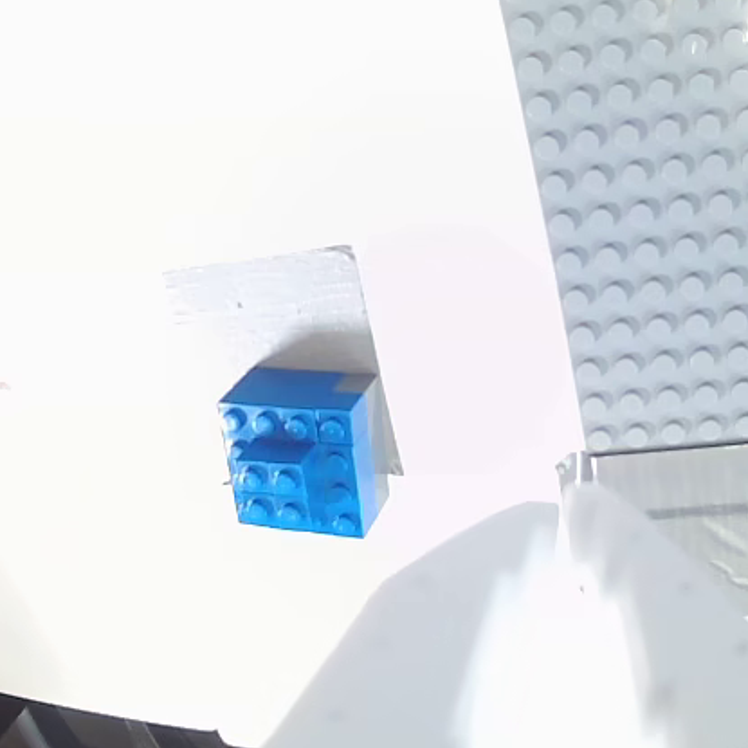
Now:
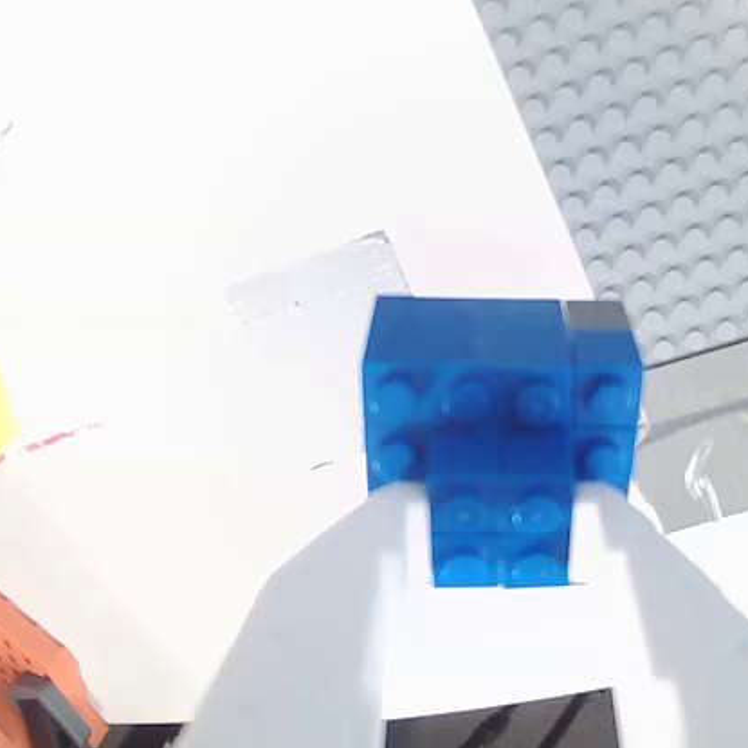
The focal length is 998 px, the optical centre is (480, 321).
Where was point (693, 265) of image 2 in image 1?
[687, 354]
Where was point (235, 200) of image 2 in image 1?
[193, 176]
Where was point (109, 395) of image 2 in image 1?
[19, 357]
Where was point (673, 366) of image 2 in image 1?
[641, 457]
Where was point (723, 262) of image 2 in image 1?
[722, 355]
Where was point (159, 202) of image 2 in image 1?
[110, 161]
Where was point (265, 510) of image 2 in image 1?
[164, 515]
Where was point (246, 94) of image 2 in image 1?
[229, 60]
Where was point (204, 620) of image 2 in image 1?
[81, 610]
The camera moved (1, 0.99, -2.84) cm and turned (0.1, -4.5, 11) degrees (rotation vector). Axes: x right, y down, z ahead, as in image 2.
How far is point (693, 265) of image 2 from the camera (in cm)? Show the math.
Match in image 1: (687, 354)
Lens distortion: small
Without the rotation = (687, 354) rotated by (-0.1, 4.5, -11) degrees = (773, 308)
Parallax in x = 773 - 693 = 80 px
Pixels from centre = 773 - 480 = 293 px
Depth = (focal length * move right - pixels from centre * move ahead) / parallax = (998 * 1 - 293 * (-2.84)) / 80 = (998 - (-832.12)) / 80 = 1830.12 / 80 = 22.9 cm
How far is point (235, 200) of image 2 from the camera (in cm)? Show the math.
Match in image 1: (193, 176)
Lens distortion: too large to triangulate
Depth: about 24.9 cm
